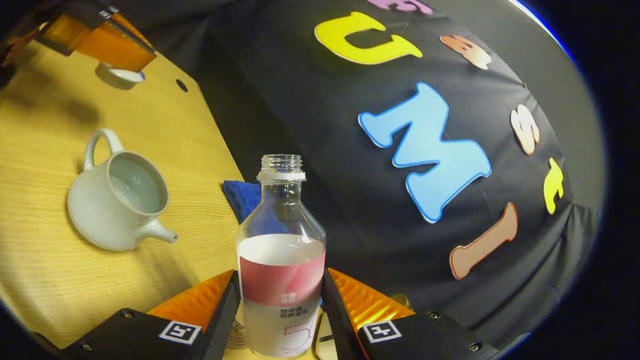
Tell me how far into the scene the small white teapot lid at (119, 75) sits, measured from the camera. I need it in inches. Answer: The small white teapot lid at (119, 75) sits about 3.6 in away.
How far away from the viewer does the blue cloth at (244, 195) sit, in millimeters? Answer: Depth: 442 mm.
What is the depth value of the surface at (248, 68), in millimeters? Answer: Close to 589 mm.
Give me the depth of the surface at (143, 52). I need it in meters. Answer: Close to 0.102 m.
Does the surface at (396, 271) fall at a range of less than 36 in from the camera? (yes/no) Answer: yes
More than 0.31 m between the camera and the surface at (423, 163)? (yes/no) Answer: yes
